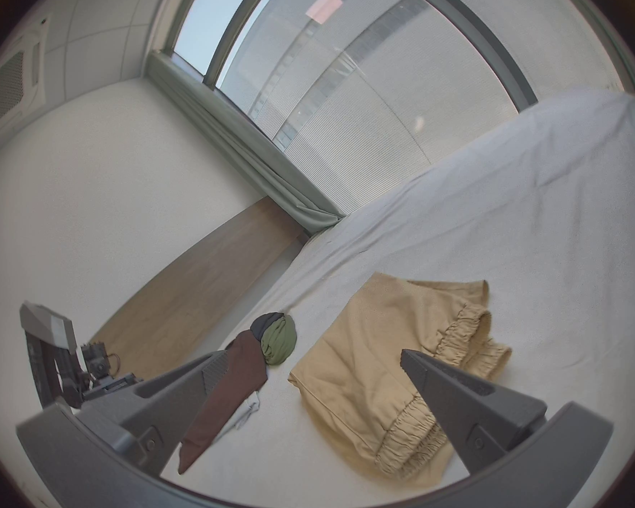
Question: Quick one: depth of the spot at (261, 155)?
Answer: ~114.4 cm.

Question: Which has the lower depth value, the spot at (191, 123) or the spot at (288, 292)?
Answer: The spot at (288, 292).

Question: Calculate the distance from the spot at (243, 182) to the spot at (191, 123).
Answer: ~75.9 cm.

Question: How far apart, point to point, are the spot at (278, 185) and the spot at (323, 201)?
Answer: ~32.4 cm.

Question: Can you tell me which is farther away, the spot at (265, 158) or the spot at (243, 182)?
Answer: The spot at (243, 182).

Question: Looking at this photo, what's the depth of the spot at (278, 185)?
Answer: ~120.5 cm.

